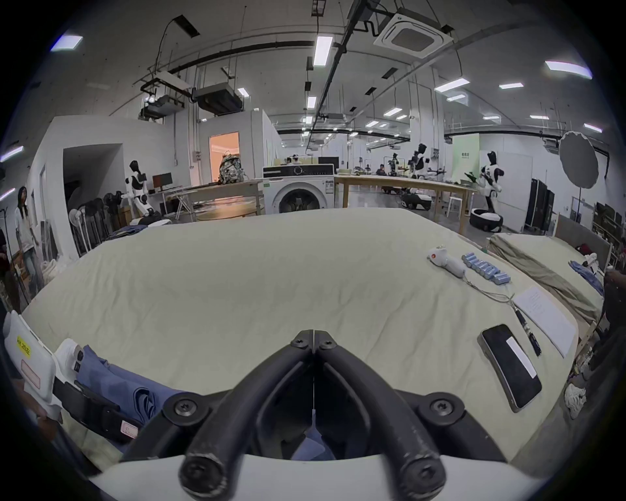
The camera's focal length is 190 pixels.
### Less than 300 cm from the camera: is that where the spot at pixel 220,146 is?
No.

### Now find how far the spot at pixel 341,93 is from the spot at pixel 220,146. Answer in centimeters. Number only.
603.7

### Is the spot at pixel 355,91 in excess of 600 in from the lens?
No.

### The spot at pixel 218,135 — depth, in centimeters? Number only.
511.9

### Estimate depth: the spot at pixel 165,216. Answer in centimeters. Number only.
409.7

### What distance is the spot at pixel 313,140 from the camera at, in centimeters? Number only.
734.4

